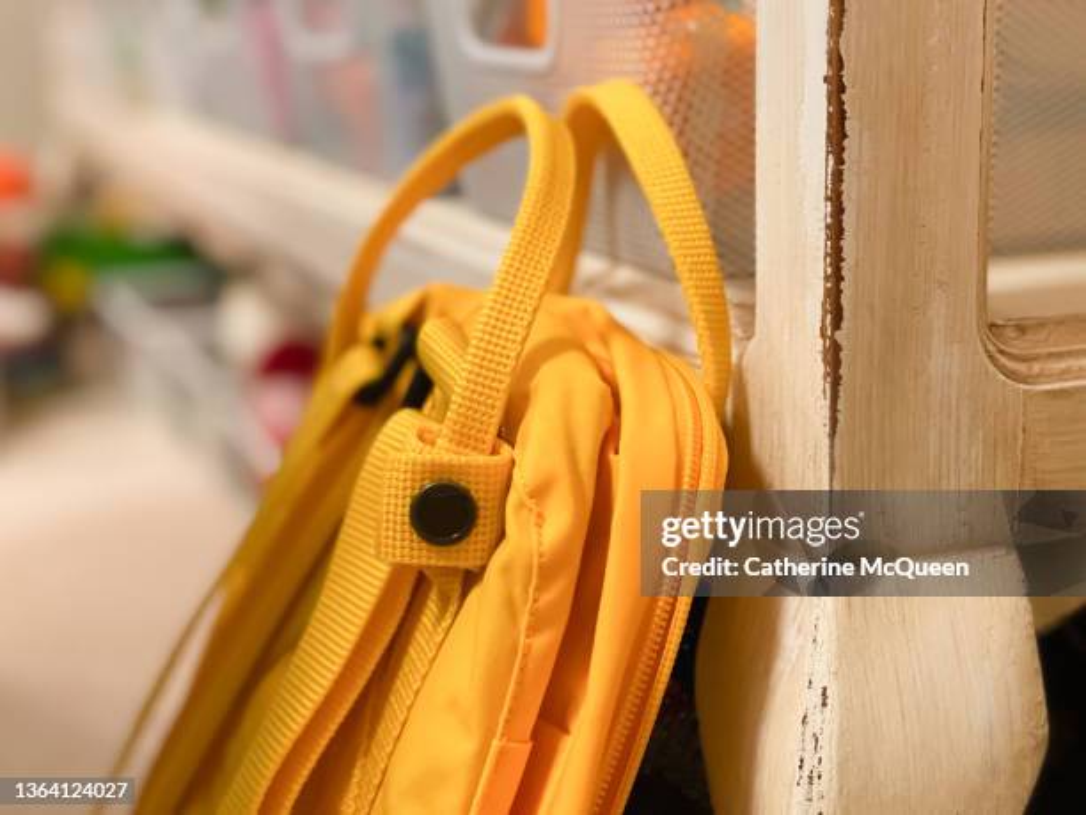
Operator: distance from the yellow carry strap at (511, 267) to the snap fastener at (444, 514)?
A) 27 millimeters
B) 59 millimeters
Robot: B
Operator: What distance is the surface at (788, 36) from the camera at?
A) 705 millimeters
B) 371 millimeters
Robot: B
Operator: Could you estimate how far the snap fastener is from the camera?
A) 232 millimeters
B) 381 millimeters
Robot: B
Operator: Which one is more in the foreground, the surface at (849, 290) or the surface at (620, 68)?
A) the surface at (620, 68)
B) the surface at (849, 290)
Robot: B
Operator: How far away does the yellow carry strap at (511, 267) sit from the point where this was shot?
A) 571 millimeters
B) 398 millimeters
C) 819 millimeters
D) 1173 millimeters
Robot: B
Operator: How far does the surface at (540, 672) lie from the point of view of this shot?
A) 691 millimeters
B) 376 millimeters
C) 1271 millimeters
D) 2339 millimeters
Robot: B
